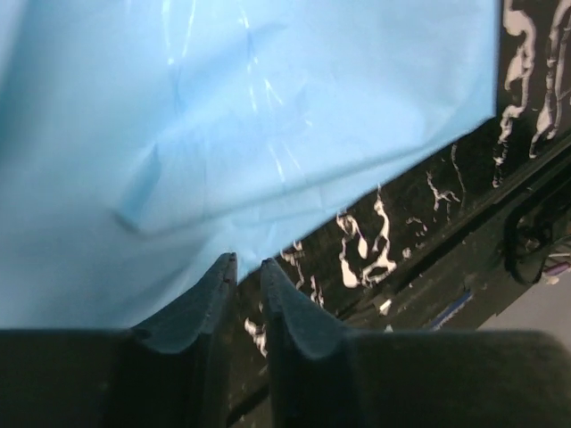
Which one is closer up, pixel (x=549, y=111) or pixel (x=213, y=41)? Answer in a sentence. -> Of pixel (x=549, y=111) and pixel (x=213, y=41), the camera is closer to pixel (x=213, y=41).
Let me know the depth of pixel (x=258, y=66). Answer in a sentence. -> Measured from the camera, pixel (x=258, y=66) is 153 mm away.
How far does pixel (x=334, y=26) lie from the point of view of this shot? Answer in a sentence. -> The range from the camera to pixel (x=334, y=26) is 163 mm.
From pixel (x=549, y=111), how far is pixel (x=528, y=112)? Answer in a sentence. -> The straight-line distance between pixel (x=549, y=111) and pixel (x=528, y=112) is 25 mm.
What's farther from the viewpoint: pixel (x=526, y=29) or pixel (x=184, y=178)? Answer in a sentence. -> Between pixel (x=526, y=29) and pixel (x=184, y=178), the one lying at greater depth is pixel (x=526, y=29).
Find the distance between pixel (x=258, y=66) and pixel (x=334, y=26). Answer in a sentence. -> From pixel (x=258, y=66) to pixel (x=334, y=26) it is 38 mm.
